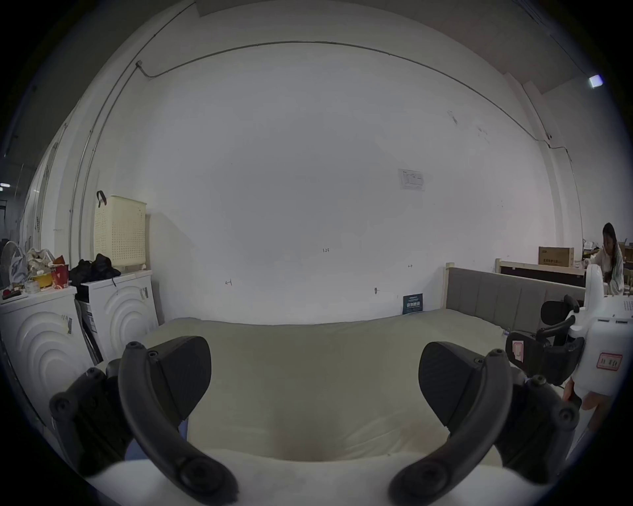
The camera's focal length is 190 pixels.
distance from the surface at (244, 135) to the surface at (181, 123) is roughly 26.3 inches
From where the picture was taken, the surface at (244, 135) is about 43.1 inches away.
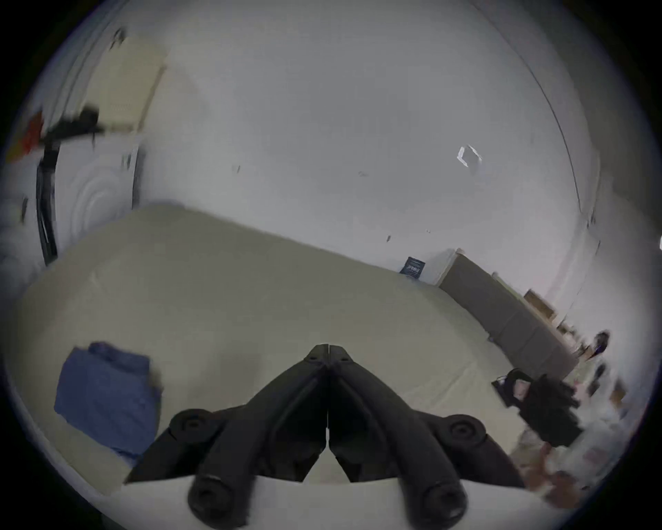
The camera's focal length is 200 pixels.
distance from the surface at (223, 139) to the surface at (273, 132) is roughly 10.5 inches
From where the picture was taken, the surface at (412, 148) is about 37.9 inches away.
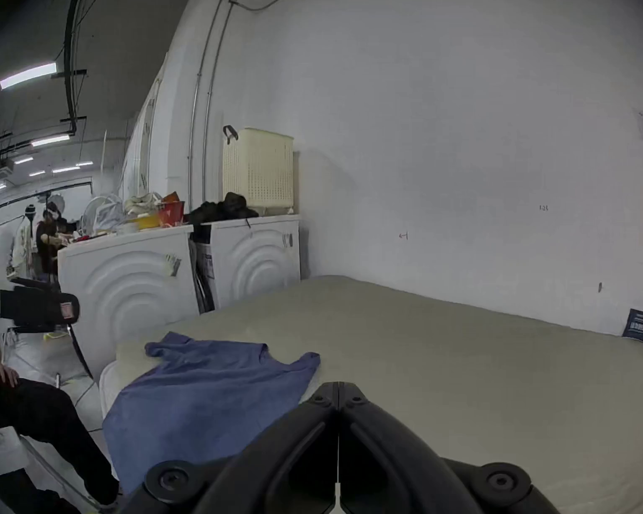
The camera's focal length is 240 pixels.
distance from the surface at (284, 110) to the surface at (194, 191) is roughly 35.7 inches
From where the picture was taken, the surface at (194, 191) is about 65.9 inches away.
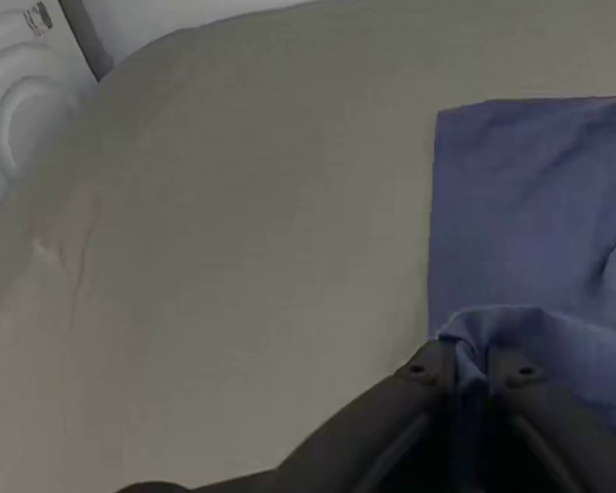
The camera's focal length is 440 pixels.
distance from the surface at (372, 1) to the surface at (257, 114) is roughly 16.1 inches
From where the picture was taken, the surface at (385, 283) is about 12.5 inches away.
